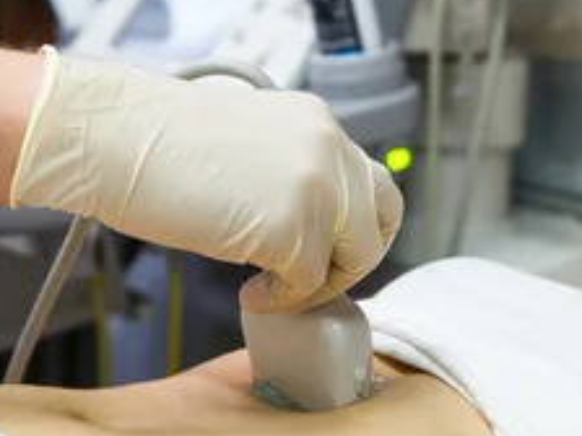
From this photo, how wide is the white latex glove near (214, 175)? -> 8.5 centimeters
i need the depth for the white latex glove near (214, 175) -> 113.4 centimeters
